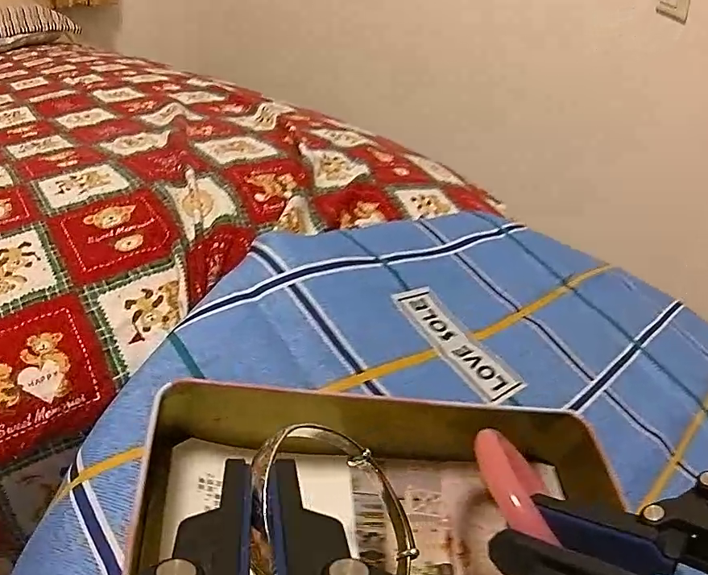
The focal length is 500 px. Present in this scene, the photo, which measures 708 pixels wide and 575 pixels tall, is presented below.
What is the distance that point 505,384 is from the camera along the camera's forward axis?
0.955 ft

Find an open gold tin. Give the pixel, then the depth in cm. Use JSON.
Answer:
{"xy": [378, 416], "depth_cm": 20.0}

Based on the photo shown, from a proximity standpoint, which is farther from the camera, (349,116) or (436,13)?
(349,116)

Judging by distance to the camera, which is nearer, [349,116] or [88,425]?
[88,425]

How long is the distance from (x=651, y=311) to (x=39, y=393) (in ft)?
1.585

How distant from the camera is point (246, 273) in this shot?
0.304 metres

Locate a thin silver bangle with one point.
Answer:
(391,501)

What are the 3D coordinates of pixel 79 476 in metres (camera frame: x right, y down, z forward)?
(-0.117, 0.081, 0.178)

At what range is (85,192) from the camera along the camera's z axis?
14.85 inches

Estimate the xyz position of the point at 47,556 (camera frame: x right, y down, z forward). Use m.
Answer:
(-0.118, 0.106, 0.147)

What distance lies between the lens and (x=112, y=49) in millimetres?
1885

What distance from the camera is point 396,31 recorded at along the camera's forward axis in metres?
1.457

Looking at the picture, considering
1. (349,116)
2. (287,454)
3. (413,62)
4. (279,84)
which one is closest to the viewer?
(287,454)

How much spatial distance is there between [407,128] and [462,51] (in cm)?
33.2

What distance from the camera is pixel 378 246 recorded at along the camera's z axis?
1.192 feet

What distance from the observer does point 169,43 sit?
81.72 inches

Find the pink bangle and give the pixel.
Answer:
[511, 477]

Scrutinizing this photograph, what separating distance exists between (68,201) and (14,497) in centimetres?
24.8

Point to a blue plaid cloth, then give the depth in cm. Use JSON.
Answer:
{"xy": [408, 282], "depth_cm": 33.8}

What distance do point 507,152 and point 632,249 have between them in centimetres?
44.7

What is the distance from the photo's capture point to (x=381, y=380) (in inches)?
10.39
